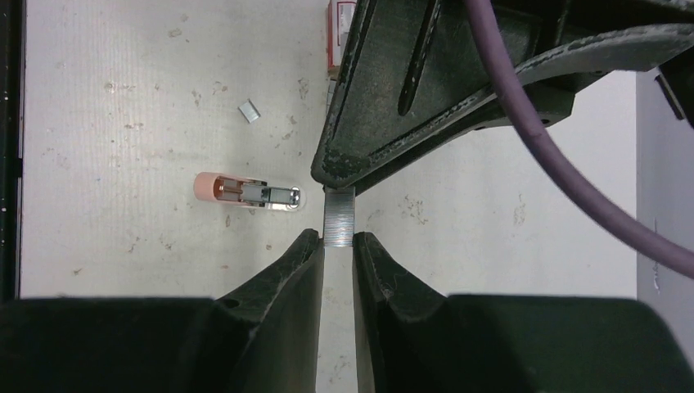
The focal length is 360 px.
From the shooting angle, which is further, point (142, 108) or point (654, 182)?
point (654, 182)

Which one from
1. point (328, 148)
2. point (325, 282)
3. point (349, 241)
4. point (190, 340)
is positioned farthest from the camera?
point (325, 282)

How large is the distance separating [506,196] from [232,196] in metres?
0.315

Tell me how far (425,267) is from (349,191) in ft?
0.876

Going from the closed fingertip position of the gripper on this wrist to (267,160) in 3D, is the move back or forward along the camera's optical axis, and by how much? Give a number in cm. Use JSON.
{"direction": "forward", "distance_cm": 18.9}

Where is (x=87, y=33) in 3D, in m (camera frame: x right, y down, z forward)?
(-0.216, -0.136, 0.294)

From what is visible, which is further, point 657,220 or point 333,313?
point 657,220

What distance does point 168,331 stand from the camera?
3.2 cm

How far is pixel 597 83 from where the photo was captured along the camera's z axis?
0.476m

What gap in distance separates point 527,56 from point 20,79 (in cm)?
36.1

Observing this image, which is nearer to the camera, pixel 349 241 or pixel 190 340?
pixel 190 340

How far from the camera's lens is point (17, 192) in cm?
27.8

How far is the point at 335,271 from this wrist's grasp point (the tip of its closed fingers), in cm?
21.6

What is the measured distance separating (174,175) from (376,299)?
287 millimetres

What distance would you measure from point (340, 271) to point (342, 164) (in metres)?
0.256

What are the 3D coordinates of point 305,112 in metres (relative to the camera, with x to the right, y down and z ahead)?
(-0.038, -0.082, 0.351)

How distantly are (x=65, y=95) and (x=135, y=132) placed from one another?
5.8 centimetres

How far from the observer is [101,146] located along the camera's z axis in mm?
296

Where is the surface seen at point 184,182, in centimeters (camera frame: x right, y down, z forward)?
(-14.3, -1.2, 31.6)

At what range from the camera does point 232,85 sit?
0.330 m

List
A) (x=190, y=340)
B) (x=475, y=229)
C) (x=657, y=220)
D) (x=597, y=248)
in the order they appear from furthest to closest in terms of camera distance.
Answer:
(x=657, y=220)
(x=597, y=248)
(x=475, y=229)
(x=190, y=340)

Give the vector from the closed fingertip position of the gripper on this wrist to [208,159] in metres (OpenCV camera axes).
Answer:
(-0.121, -0.052, 0.173)

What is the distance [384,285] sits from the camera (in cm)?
8.7

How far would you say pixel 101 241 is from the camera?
0.295m

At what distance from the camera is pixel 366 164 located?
0.118 meters

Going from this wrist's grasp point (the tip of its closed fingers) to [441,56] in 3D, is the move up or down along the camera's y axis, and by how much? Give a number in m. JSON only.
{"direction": "up", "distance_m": 0.064}

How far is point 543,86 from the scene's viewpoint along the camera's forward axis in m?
0.157
